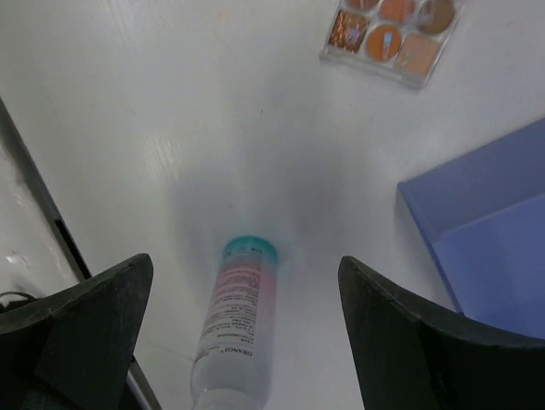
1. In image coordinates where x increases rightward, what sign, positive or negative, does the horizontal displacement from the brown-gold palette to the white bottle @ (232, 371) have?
Negative.
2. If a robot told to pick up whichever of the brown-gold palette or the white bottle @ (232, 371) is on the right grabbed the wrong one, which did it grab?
The white bottle.
